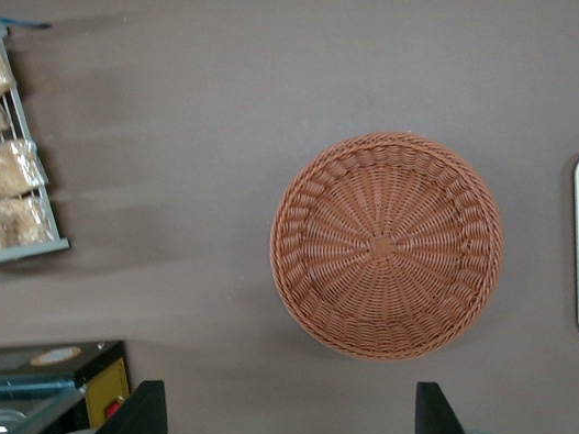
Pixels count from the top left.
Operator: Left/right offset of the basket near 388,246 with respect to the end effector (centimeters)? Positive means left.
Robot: -10.0
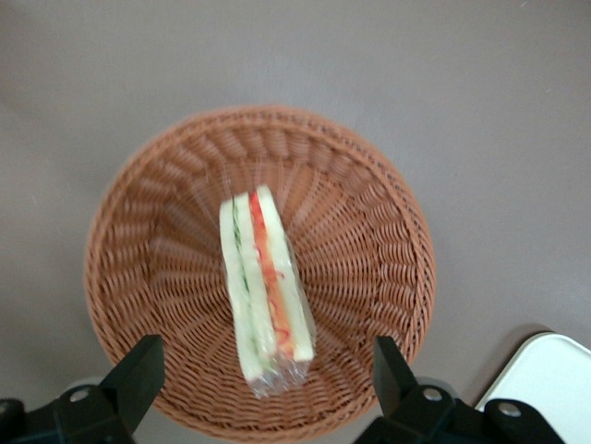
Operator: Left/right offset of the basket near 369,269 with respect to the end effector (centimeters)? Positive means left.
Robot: -8.0
